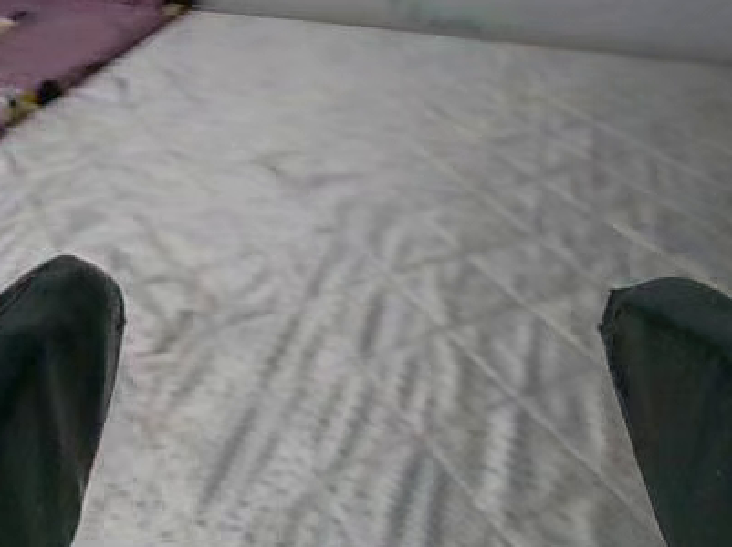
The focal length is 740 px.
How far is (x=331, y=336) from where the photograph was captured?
0.68 m

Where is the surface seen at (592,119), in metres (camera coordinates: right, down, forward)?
(0.315, -0.216, 1.064)

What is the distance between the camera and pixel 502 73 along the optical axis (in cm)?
118.8

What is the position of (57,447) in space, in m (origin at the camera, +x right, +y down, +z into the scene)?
(-0.033, 0.018, 0.076)

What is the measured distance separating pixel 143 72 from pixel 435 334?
0.72 metres

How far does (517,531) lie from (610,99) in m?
0.77

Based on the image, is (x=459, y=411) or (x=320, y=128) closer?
(x=459, y=411)

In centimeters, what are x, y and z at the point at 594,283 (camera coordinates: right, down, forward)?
(22.8, 1.0, 76.6)

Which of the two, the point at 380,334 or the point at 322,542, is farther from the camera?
the point at 380,334

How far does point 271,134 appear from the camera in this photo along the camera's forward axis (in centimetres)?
99.6

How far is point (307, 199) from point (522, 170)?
0.28 m

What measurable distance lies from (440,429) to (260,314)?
0.21 meters

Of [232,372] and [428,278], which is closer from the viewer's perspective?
[232,372]

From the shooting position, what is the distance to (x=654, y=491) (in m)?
0.10

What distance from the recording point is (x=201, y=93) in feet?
3.59

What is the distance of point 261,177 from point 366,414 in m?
0.40

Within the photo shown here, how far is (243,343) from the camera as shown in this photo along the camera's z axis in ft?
2.19

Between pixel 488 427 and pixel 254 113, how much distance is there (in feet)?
2.01

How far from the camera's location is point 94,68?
1141mm

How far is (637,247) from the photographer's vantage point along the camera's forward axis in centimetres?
81.9

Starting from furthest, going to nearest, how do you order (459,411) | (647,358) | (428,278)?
(428,278) > (459,411) > (647,358)

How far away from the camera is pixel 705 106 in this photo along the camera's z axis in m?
1.11

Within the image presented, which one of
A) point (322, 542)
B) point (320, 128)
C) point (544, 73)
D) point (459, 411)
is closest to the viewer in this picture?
point (322, 542)
